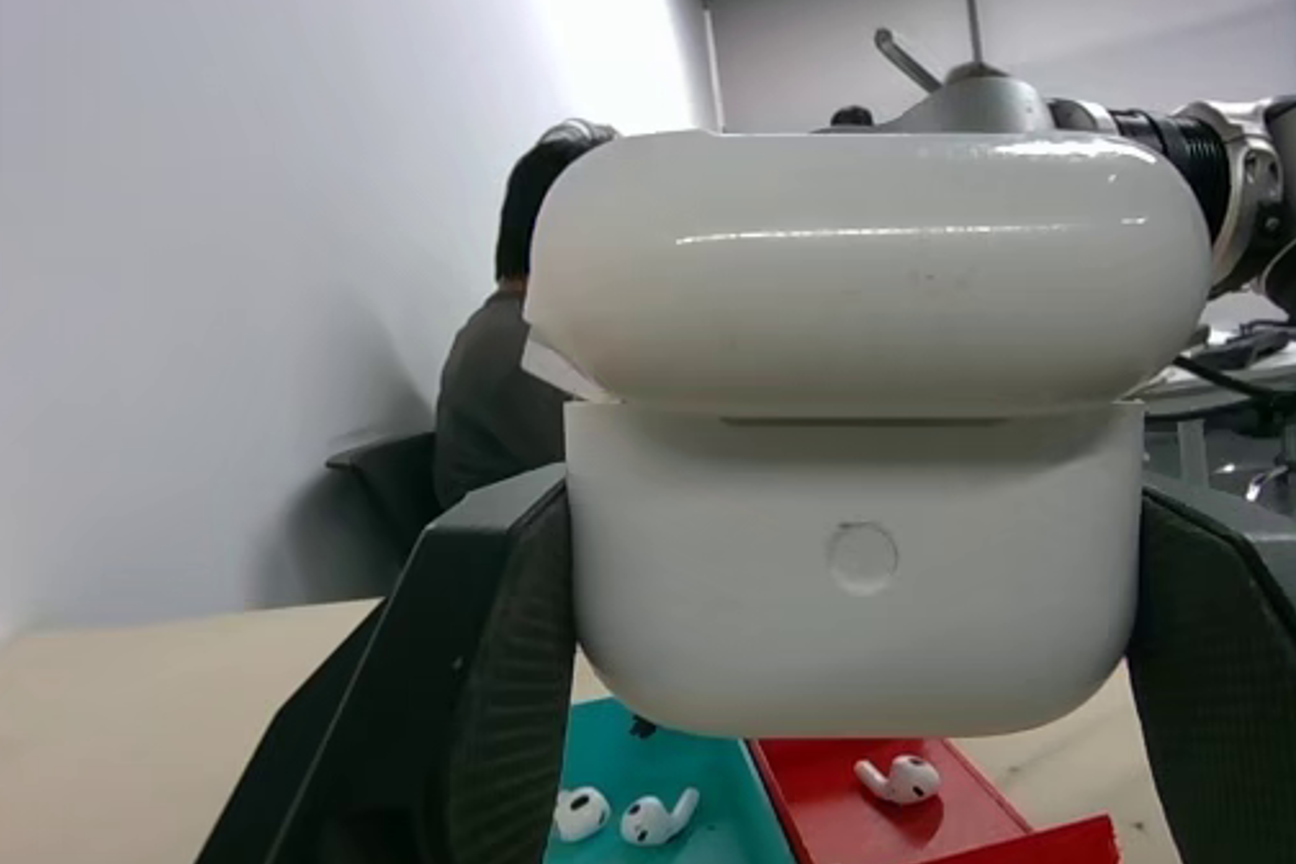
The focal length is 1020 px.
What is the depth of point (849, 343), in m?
0.07
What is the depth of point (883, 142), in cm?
7.8
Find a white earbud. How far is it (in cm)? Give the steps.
Location: (644, 824)
Edge pixels: (620, 828), (693, 812)
Span in pixels = √((693 − 620)² + (828 − 812)²) = 75 px
Physical span ≈ 2.5 cm
Depth = focal length × physical span / span in pixels = 1020 × 2.5 / 75 = 34.0 cm
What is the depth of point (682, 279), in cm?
7.5
